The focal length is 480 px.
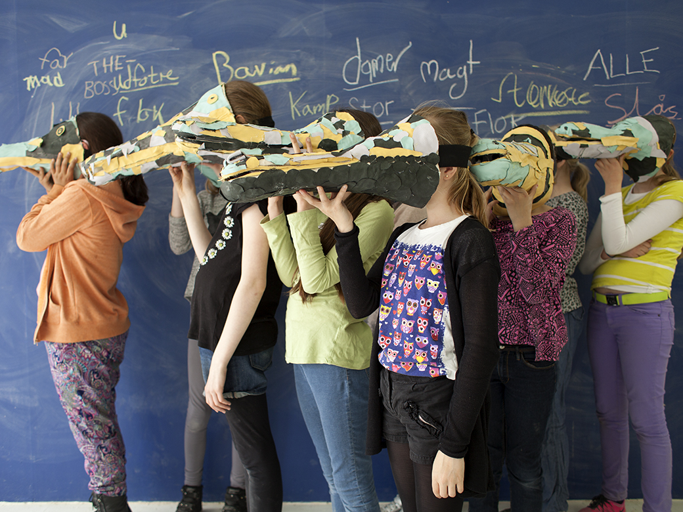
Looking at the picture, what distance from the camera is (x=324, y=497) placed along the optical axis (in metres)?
2.03

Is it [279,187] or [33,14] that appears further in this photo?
[33,14]

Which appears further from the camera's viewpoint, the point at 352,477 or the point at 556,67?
the point at 556,67

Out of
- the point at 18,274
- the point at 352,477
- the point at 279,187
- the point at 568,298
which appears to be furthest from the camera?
the point at 18,274

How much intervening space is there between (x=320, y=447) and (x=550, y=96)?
161 centimetres

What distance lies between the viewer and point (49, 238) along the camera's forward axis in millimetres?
1589

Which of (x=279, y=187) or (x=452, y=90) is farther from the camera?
(x=452, y=90)

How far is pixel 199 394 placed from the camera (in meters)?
1.84

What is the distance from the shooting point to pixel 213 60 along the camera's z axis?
1973mm

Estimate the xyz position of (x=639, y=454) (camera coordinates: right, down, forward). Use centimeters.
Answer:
(122, 82, 198)

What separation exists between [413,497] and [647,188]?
137 centimetres

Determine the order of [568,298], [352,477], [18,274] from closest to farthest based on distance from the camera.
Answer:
[352,477] → [568,298] → [18,274]

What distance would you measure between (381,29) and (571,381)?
1.64 metres

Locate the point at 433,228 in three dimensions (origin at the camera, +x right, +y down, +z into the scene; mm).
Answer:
(207, -63, 1083)

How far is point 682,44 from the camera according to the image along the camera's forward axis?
75.2 inches

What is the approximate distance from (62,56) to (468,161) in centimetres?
182

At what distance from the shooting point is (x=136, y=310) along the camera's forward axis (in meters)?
2.03

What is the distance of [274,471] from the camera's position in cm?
139

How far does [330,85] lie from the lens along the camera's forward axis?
6.46 ft

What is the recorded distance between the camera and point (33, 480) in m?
2.04

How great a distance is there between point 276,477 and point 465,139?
42.1 inches

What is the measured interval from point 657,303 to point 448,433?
116 centimetres

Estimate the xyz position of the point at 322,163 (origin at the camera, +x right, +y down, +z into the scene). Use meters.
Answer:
(-0.04, -0.19, 0.99)
